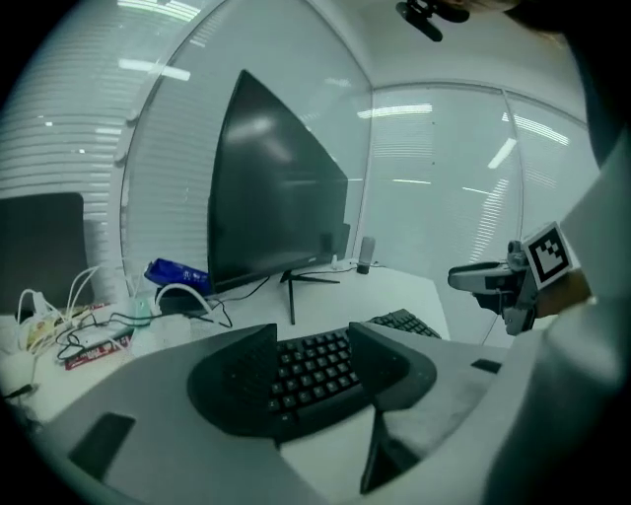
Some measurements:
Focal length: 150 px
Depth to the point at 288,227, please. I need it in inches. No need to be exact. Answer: Around 13 inches.
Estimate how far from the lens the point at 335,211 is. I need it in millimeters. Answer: That's 584 millimeters.
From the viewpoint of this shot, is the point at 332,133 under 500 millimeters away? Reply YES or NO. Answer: NO
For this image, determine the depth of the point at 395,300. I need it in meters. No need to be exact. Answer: 0.50 meters.
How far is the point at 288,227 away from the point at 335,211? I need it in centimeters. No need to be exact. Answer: Around 31 centimeters, point to point.
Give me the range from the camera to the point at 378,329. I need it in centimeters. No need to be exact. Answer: Depth: 8 centimeters.
